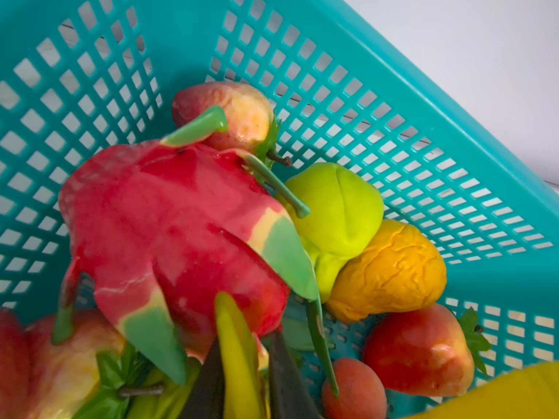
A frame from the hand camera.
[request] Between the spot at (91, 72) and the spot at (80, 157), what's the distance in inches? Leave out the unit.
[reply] 1.6
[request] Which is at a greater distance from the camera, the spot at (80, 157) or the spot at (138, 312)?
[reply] spot at (80, 157)
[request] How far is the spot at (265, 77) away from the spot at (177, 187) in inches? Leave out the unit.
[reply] 3.9
